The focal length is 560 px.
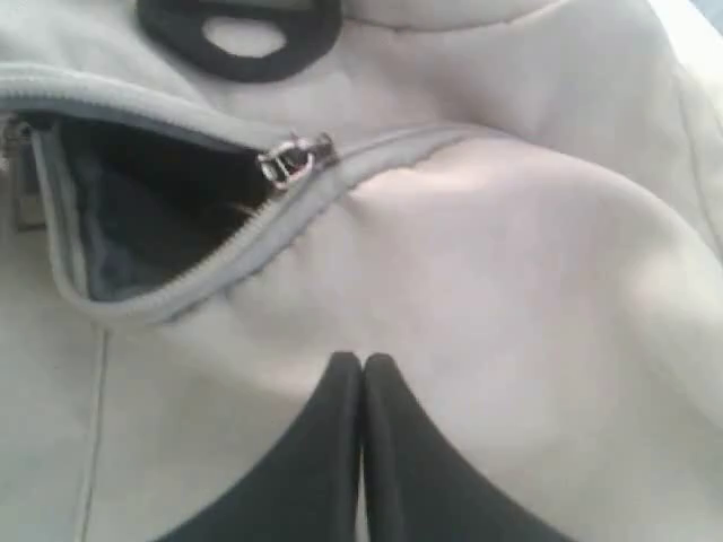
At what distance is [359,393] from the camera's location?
0.098 m

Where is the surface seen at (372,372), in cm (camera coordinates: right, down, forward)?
(0.2, 2.4, 10.7)

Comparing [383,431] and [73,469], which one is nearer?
[383,431]

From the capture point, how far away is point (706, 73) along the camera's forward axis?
39.8cm

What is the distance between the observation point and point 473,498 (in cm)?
6.9

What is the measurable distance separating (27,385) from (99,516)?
0.194 ft

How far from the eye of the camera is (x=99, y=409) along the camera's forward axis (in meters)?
0.227

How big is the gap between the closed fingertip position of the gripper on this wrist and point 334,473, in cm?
4.6

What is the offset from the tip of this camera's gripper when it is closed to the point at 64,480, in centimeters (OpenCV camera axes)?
(-11.2, 5.7, 9.4)

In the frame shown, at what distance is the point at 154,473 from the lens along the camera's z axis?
0.726ft

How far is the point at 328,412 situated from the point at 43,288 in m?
0.198

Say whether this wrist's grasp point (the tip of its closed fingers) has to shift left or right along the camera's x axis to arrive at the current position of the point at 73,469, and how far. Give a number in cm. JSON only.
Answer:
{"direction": "left", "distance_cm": 10.9}

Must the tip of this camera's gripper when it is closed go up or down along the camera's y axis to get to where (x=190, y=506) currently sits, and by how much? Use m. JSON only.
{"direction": "down", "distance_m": 0.069}

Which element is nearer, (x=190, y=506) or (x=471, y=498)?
(x=471, y=498)

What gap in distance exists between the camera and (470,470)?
0.076 m

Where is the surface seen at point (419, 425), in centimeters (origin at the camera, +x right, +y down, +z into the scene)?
(0.9, 2.8, 8.8)

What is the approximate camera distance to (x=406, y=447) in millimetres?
81

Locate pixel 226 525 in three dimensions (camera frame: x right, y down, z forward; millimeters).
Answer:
(-14, 30, 61)

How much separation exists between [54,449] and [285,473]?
0.186 metres

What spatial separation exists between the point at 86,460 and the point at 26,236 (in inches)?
3.93

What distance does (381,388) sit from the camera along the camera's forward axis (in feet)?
0.327

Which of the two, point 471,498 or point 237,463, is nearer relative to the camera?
point 471,498

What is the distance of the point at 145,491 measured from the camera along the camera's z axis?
218mm

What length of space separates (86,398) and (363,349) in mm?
116

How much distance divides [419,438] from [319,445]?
1.5 cm
